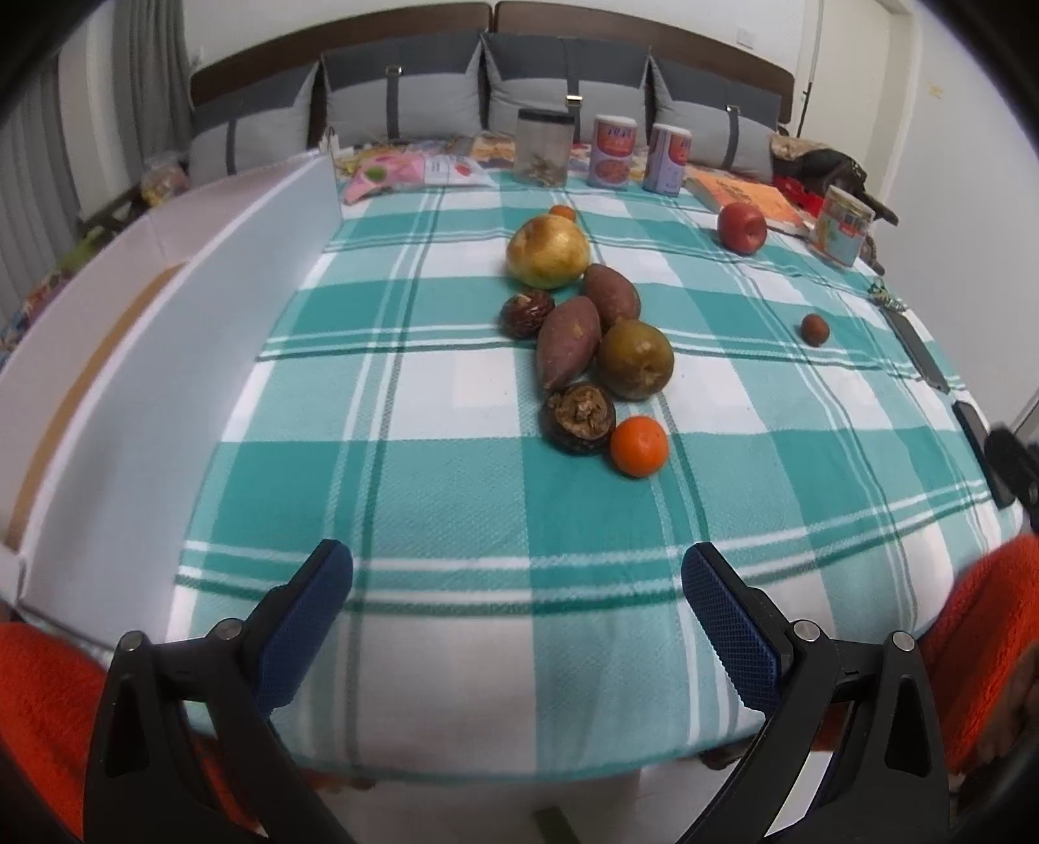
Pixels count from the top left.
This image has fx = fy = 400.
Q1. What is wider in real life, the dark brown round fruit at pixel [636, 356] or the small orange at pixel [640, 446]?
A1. The dark brown round fruit

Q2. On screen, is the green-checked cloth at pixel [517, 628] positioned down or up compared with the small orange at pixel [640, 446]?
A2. Down

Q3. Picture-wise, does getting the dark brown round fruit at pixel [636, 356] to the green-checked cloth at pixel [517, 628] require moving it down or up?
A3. Down

